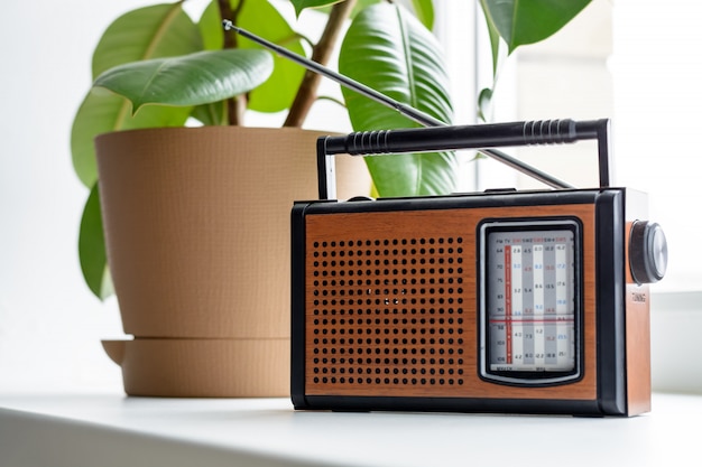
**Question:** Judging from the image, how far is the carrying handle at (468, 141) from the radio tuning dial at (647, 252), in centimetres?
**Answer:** 15.0 centimetres

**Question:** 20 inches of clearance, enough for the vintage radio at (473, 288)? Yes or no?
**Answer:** Yes.

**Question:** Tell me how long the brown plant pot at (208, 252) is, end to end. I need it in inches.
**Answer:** 8.8 inches, roughly.

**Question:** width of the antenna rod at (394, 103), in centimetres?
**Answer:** About 0.6 centimetres across.

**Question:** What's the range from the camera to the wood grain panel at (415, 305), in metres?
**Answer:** It's roughly 1.045 metres from the lens.

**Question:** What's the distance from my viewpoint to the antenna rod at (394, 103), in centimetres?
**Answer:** 114.0 centimetres, roughly.

